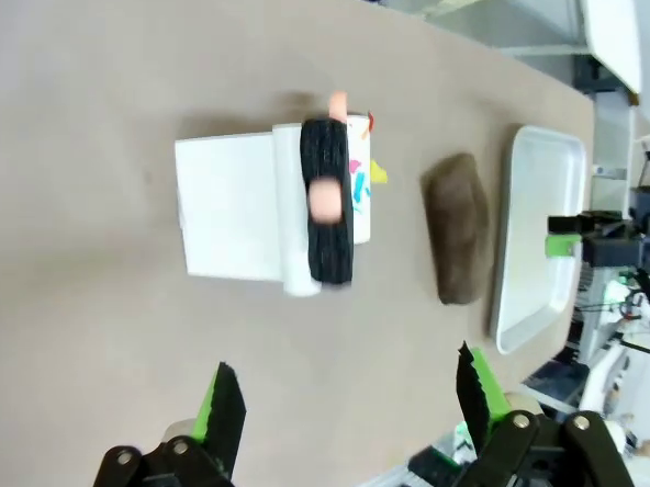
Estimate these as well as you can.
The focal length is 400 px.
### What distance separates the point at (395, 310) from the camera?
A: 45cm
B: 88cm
A

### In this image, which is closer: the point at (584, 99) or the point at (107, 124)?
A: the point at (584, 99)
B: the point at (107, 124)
B

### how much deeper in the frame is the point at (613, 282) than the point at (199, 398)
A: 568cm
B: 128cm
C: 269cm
B

